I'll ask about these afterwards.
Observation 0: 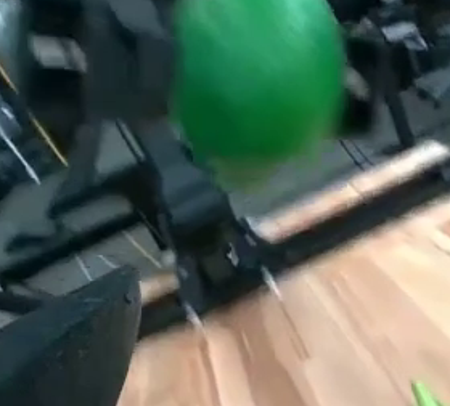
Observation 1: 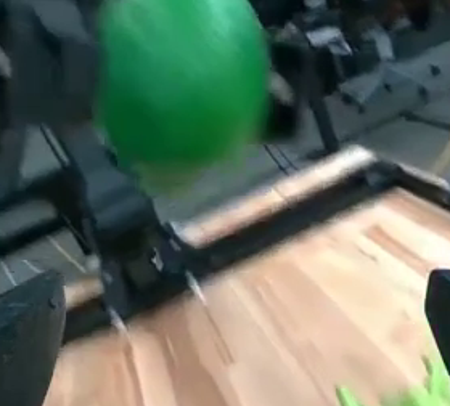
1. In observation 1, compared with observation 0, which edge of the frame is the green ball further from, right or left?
Right
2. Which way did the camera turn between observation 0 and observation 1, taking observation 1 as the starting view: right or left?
Left
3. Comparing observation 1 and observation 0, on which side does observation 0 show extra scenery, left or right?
Left
